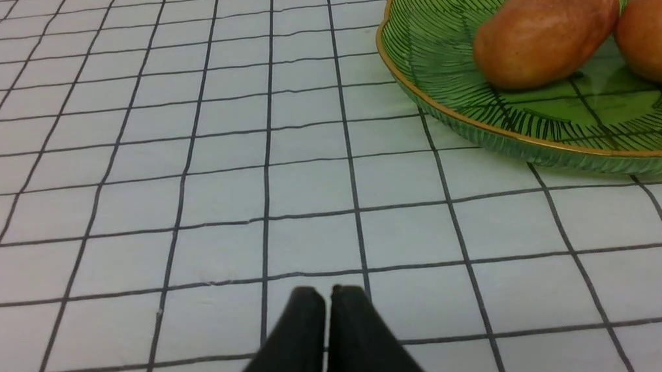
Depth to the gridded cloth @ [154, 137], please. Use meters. 0.368 m
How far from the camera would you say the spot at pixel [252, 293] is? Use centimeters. 27.6 cm
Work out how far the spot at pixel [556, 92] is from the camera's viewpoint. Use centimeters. 37.0 cm
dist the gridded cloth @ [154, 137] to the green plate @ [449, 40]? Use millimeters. 214 mm
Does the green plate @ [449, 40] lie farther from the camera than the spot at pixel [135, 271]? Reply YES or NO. YES
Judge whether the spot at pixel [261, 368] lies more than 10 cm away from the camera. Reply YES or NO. NO
